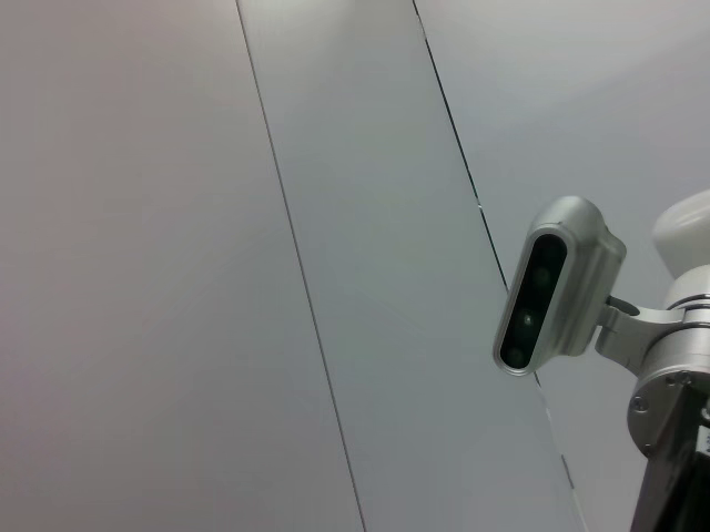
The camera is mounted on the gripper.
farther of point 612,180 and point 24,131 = point 612,180
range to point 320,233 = 682 mm
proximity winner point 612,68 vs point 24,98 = point 24,98
